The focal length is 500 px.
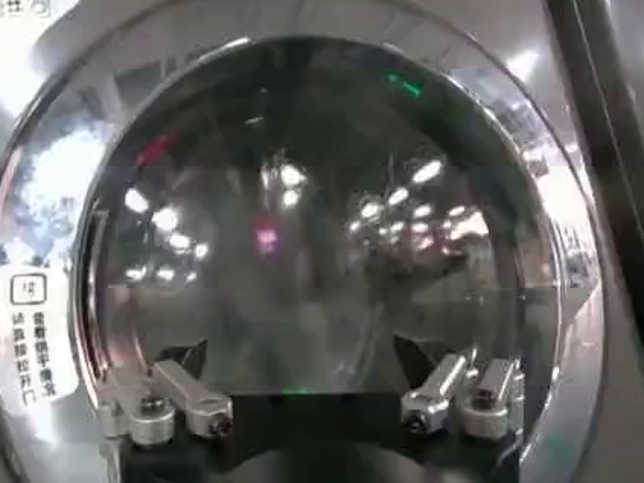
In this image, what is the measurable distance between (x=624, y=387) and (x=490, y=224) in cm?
21.2

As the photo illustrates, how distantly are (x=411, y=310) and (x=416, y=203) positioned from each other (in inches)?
4.11

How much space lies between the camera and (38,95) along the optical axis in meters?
0.390

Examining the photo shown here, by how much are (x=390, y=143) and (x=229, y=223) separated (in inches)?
7.04

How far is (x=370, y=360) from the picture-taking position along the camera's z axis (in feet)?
1.569

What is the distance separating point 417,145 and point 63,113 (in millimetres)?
325

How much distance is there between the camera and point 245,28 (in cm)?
45.1

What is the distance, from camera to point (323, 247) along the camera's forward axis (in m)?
0.473

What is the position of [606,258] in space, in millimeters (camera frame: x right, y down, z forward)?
(297, 17, 548)

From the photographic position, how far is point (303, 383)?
17.88 inches

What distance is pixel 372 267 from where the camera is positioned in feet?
1.601

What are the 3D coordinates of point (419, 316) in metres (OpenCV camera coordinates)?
(0.093, 0.072, 0.496)

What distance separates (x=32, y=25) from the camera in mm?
401

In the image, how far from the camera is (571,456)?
46.2 centimetres

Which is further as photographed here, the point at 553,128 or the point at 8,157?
the point at 553,128

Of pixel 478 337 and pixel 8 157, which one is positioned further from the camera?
pixel 478 337
